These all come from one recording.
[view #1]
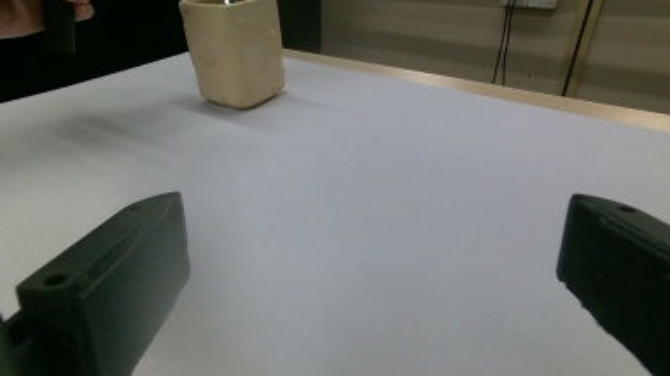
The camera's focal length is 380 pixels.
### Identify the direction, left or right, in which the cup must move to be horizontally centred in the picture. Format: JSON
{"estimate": "right"}

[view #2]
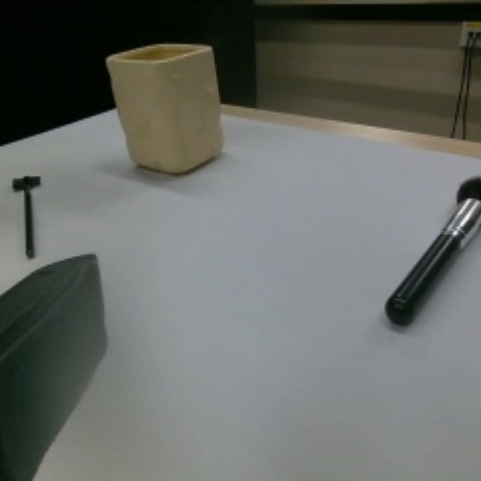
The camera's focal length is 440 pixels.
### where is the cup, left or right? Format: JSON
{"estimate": "left"}

